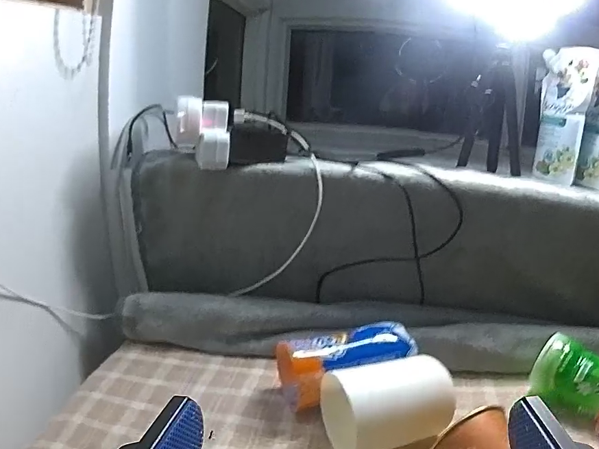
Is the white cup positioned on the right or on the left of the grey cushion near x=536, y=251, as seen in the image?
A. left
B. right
A
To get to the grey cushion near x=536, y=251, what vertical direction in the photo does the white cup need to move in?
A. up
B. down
A
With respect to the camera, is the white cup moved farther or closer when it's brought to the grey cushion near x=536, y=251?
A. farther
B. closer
A
